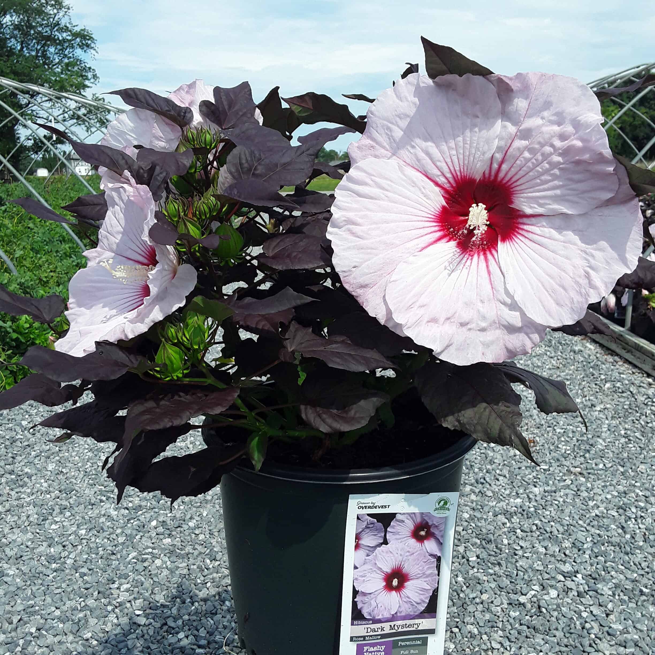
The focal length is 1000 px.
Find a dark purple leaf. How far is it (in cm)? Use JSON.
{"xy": [275, 155], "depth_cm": 74.8}
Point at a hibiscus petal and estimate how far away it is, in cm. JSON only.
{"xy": [380, 226], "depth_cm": 72.1}
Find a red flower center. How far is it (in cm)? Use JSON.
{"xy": [477, 215], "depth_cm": 73.4}
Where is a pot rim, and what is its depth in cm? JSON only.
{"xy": [361, 473], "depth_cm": 85.5}
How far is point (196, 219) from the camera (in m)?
0.745
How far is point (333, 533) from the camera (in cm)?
90.4
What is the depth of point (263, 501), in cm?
91.6
